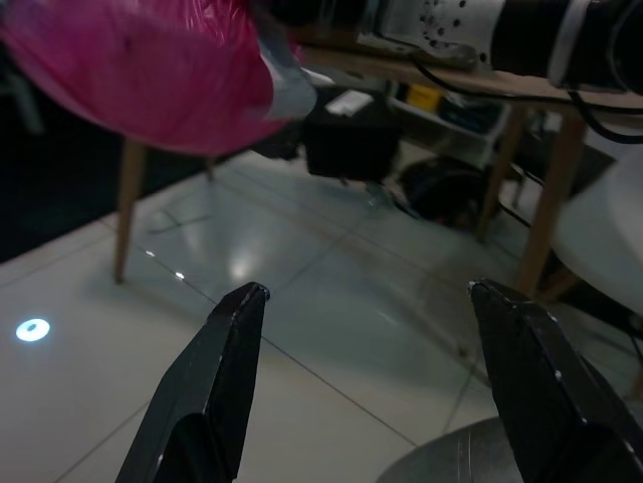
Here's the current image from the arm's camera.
Can you tell if the spot at pixel (335, 379) is closer to the camera than the spot at pixel (553, 197)? Format: JSON
Answer: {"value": false}
Can you tell if the spot at pixel (86, 466) is closer to the camera than the spot at pixel (563, 422)? Format: JSON
Answer: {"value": false}
Can you tell if the spot at pixel (490, 321) is closer to the camera than the spot at pixel (523, 267)? Format: JSON
Answer: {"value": true}
What is the depth value of the spot at pixel (551, 371)? Use meters. Round it. Format: JSON
Answer: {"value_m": 0.07}
